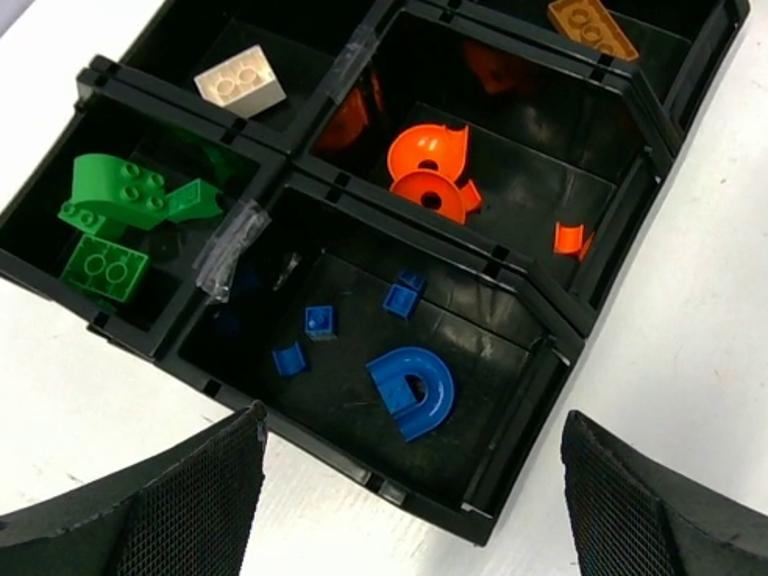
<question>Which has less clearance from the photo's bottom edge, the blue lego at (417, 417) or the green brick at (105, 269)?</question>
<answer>the blue lego</answer>
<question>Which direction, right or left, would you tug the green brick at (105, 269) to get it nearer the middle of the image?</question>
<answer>right</answer>
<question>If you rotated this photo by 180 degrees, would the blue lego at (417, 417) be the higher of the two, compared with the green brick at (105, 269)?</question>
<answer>yes</answer>
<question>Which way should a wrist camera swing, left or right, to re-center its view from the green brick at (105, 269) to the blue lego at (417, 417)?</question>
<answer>right</answer>
